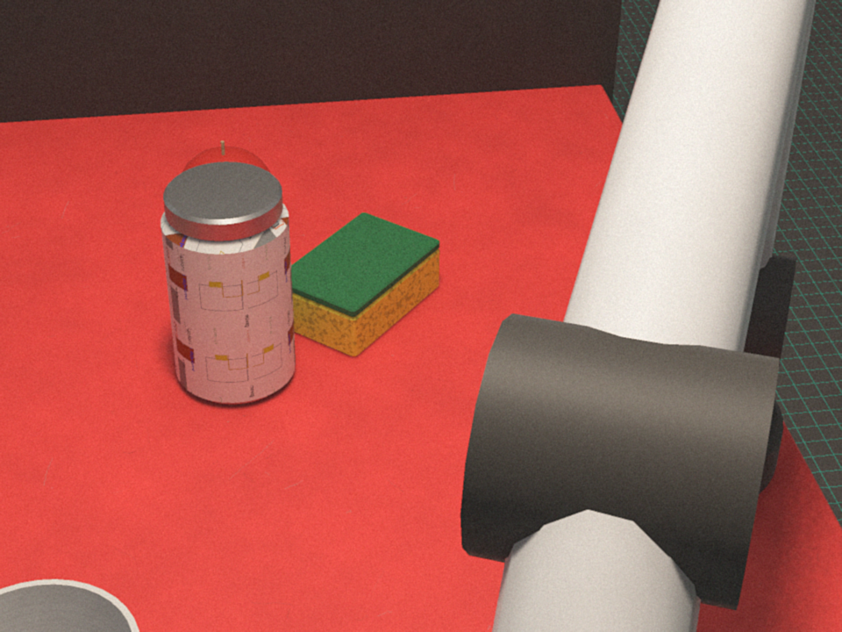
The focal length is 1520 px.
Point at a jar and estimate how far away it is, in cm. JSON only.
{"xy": [229, 281], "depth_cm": 87.6}
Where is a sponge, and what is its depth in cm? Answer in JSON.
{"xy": [362, 282], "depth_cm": 97.8}
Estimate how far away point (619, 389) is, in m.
0.49
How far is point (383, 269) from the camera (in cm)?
99.1
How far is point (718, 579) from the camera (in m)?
0.48
